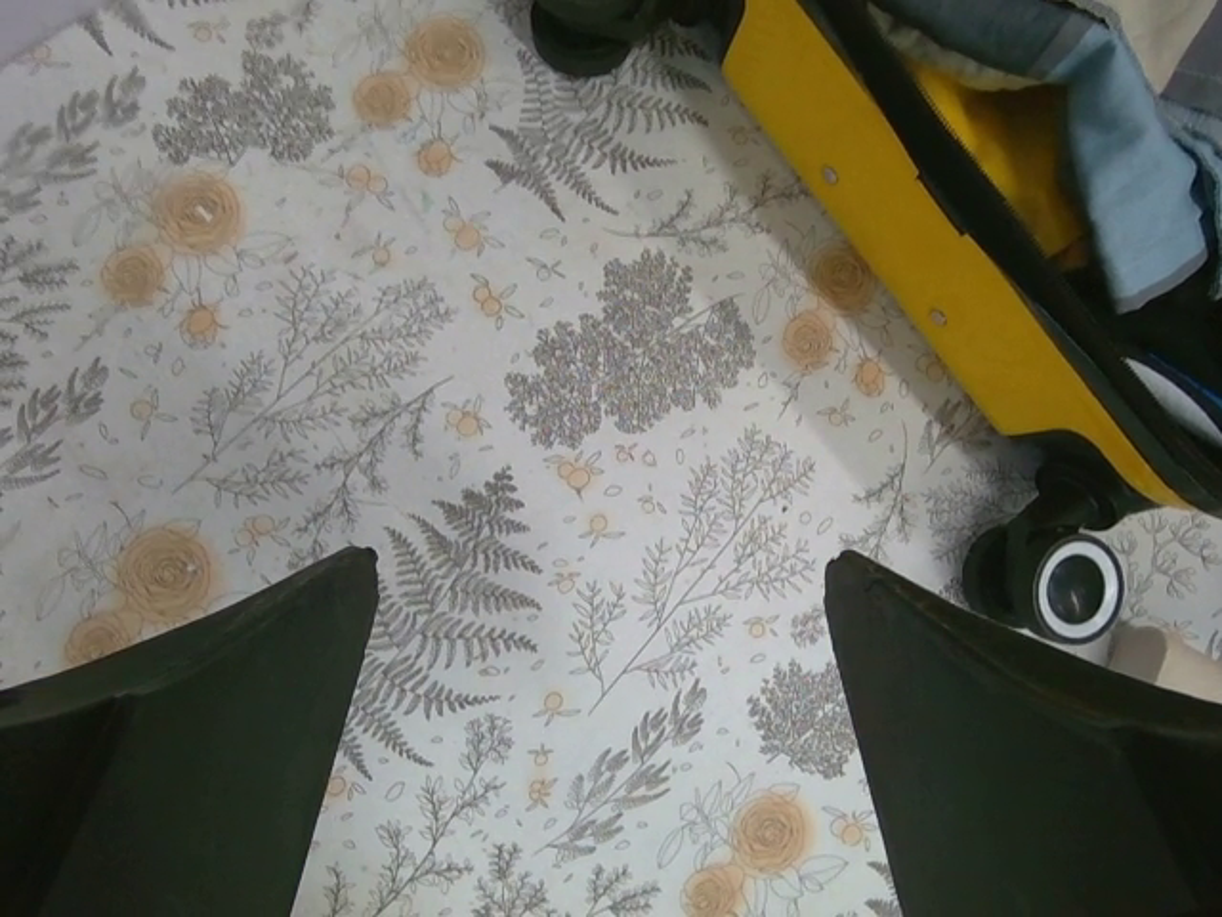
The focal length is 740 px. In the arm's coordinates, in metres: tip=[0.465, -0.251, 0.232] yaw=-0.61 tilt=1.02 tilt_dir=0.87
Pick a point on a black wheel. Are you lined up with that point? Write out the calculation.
Black wheel: at (575, 52)
Going straight down, the gripper lands at: (533, 567)
Gap right in the picture ≈ 0.014 m
Gap up in the picture ≈ 0.256 m
Picture right, in the arm's axes = (cos(yaw), sin(yaw)) = (cos(-0.61), sin(-0.61)) = (0.820, -0.573)
Picture up, in the arm's axes = (-sin(yaw), cos(yaw)) = (0.573, 0.820)
Move = gap right · picture right + gap up · picture up = 0.014 · (0.820, -0.573) + 0.256 · (0.573, 0.820) = (0.158, 0.202) m
New position = tip + move = (0.465, -0.251) + (0.158, 0.202) = (0.623, -0.049) m
Length of the move = √(0.158² + 0.202²) = 0.256 m
Lined up (within 0.02 m)? 0.256 ≥ 0.02, so no
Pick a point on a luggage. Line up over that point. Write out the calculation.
Luggage: at (854, 119)
Going straight down, the gripper lands at: (533, 567)
Gap right in the picture ≈ 0.125 m
Gap up in the picture ≈ 0.189 m
Picture right, in the arm's axes = (cos(yaw), sin(yaw)) = (cos(-0.61), sin(-0.61)) = (0.820, -0.573)
Picture up, in the arm's axes = (-sin(yaw), cos(yaw)) = (0.573, 0.820)
Move = gap right · picture right + gap up · picture up = 0.125 · (0.820, -0.573) + 0.189 · (0.573, 0.820) = (0.211, 0.083) m
New position = tip + move = (0.465, -0.251) + (0.211, 0.083) = (0.676, -0.168) m
Length of the move = √(0.211² + 0.083²) = 0.227 m
Lined up already (within 0.02 m)? 0.227 ≥ 0.02, so no
